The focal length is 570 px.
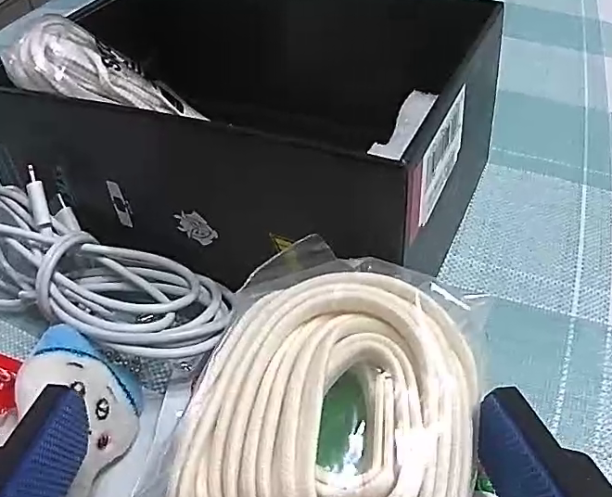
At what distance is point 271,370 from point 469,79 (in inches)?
4.05

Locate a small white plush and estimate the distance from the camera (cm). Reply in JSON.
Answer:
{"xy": [112, 411], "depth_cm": 14.3}

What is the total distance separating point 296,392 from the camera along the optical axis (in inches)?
4.40

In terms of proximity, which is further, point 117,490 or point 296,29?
point 296,29

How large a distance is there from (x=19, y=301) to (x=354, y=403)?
0.461ft

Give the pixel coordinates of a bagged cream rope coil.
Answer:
[329, 439]

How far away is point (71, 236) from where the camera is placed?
0.577 feet

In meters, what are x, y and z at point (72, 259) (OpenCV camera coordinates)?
(-0.077, 0.004, 0.177)

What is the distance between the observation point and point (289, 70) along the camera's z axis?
0.255m

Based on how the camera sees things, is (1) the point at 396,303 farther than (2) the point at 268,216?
No

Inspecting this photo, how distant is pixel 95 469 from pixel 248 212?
8.3 centimetres

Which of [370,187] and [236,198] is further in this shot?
[236,198]

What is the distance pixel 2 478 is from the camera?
0.250 feet

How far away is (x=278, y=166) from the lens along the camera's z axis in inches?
5.44

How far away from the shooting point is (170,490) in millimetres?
100

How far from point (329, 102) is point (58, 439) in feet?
0.651

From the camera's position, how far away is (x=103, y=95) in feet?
0.597

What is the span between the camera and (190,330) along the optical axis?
6.11 inches

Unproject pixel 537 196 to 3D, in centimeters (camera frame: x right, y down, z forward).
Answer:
(9.6, -2.2, 22.3)
